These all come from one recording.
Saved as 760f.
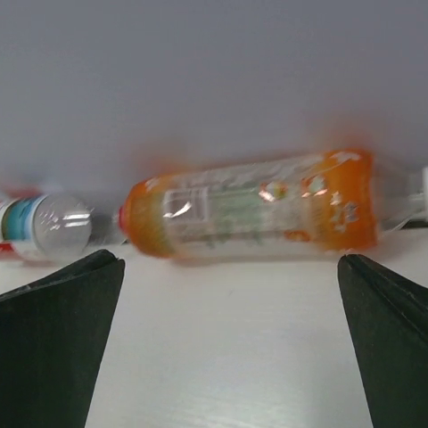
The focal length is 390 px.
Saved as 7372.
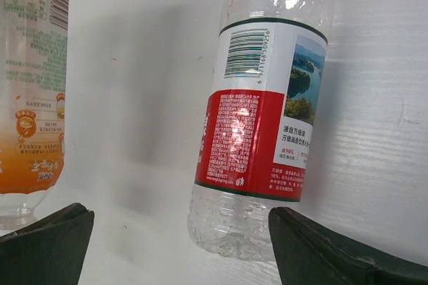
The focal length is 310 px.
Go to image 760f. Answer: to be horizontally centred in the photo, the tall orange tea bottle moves left.
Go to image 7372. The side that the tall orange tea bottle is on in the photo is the left.
